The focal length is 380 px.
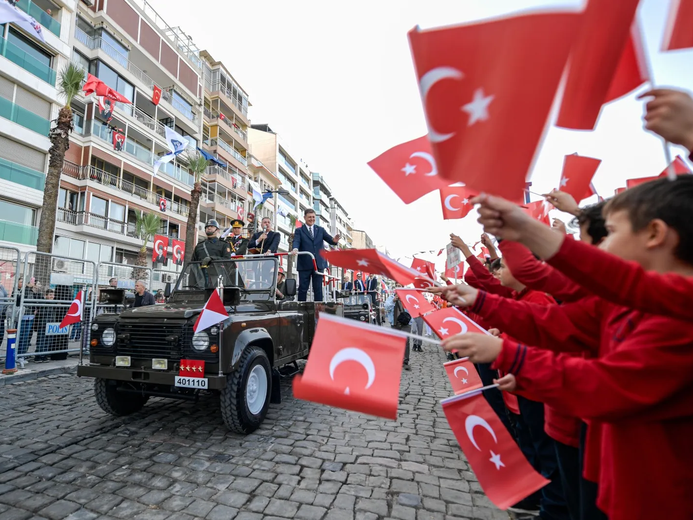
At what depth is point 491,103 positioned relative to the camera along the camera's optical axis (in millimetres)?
1065

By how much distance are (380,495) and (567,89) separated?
115 inches

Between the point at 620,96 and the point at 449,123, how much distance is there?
0.62 meters

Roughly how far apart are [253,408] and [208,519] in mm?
1860

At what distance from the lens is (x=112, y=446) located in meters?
3.76

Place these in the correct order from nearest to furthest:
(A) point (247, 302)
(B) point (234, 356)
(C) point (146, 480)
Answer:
(C) point (146, 480)
(B) point (234, 356)
(A) point (247, 302)

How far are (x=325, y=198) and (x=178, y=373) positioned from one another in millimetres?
71290

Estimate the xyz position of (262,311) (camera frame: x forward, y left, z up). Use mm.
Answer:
(5138, 1137, -696)

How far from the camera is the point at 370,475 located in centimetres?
322

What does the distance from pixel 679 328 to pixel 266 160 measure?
52.5 meters

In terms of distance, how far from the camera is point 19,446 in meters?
3.70

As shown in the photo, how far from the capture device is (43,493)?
283cm

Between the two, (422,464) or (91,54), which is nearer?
(422,464)

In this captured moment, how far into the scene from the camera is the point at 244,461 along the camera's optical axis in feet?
11.3

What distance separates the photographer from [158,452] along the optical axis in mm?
3613

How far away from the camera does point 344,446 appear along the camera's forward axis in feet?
12.7

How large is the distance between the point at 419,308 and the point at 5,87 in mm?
25169

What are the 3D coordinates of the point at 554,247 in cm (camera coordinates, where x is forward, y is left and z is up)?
(106, -58, 3)

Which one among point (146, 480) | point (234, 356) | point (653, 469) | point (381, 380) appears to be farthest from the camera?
point (234, 356)

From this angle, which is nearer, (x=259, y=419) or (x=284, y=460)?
(x=284, y=460)

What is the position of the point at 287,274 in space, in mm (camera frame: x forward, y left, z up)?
(6455, 1005, -253)

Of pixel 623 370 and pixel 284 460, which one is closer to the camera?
pixel 623 370

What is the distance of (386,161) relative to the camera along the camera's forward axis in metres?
2.15
